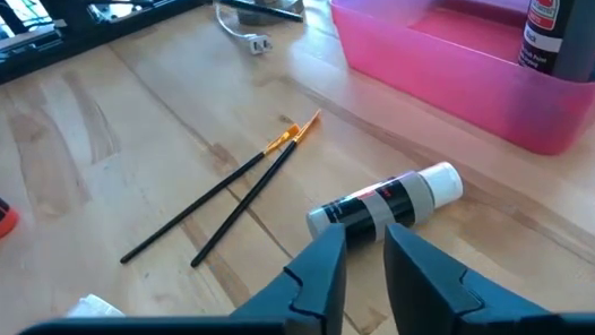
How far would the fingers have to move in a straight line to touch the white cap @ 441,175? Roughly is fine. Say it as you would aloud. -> Fourteen centimetres.
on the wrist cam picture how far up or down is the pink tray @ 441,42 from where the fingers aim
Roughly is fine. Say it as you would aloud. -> Up: five centimetres.
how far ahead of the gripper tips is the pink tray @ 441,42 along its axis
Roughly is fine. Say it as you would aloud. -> Twenty centimetres.
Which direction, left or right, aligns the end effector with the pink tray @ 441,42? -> Right.
